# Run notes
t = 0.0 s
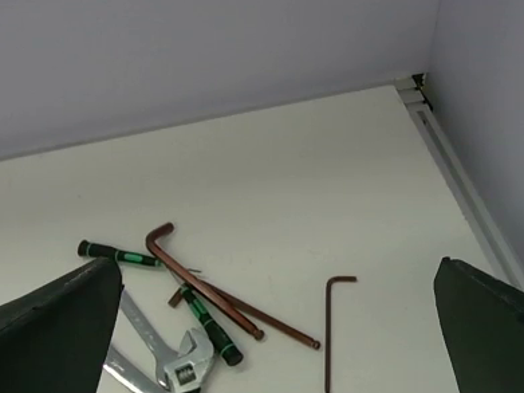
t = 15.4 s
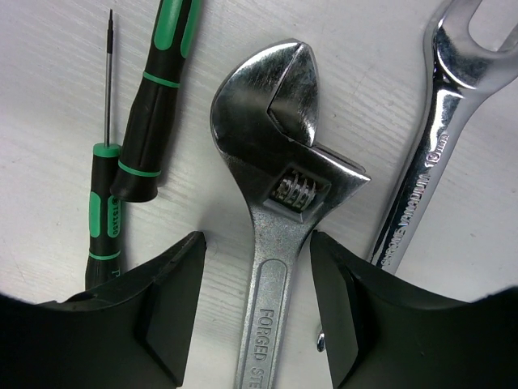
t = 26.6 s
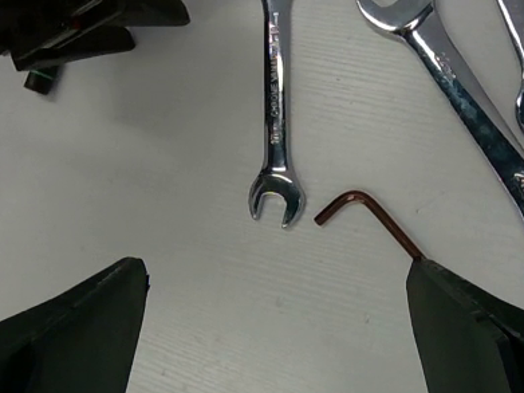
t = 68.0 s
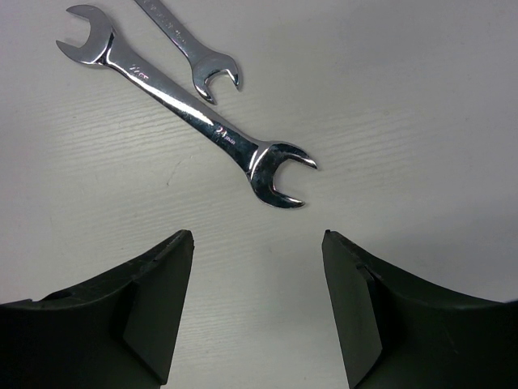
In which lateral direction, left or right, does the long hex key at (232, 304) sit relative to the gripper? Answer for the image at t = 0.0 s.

left

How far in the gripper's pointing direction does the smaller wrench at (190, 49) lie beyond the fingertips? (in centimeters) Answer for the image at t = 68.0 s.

~14.7 centimetres

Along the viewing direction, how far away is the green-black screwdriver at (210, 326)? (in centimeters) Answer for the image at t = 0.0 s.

~51.1 centimetres

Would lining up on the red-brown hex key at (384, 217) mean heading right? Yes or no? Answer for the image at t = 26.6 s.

yes

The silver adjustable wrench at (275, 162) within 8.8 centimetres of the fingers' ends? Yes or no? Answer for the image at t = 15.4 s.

yes

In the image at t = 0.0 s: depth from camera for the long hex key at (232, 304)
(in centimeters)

~53.3 centimetres

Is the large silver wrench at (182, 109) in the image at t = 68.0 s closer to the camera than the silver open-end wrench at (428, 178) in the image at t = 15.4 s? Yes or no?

no

